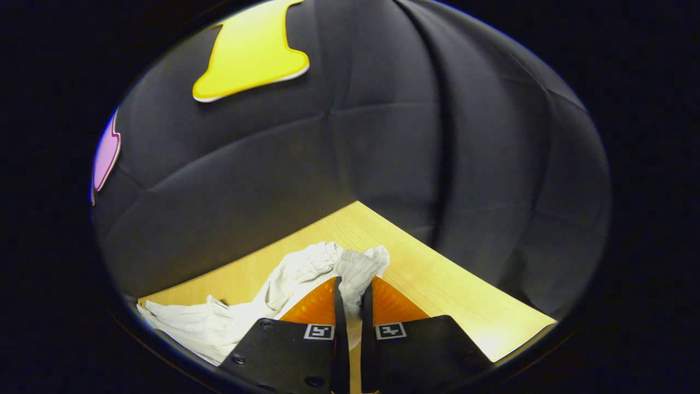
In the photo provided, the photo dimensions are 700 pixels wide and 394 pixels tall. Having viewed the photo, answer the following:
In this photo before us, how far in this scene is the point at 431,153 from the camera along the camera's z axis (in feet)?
1.258

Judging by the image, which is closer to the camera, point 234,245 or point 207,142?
point 207,142

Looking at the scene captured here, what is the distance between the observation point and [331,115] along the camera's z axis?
0.268 m

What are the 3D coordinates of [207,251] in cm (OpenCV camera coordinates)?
(-29.5, 11.8, 25.5)

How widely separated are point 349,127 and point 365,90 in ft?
0.319

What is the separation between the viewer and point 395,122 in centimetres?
34.5

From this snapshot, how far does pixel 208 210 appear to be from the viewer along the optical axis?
0.223m

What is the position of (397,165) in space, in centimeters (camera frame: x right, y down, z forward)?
(11.3, -9.9, 41.0)

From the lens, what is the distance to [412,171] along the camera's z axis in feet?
1.361

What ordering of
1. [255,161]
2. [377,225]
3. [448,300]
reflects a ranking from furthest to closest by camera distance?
[377,225]
[255,161]
[448,300]

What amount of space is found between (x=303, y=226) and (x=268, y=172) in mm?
169

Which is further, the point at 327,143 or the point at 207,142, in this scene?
the point at 327,143

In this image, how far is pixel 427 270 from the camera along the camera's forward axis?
0.726 ft

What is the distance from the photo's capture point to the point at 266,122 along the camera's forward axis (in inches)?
8.49

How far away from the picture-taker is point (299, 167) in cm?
28.8

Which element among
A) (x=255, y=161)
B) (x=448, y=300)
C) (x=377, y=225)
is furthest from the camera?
(x=377, y=225)

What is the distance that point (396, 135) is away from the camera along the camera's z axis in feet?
1.198

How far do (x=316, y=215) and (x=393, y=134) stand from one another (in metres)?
0.267

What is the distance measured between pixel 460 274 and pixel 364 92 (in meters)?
0.388

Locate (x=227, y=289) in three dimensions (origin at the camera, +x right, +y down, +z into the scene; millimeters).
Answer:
(-255, 205, 249)

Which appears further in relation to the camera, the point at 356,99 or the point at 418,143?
the point at 418,143

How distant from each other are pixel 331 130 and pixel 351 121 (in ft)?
0.151

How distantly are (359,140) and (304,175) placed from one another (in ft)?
0.429
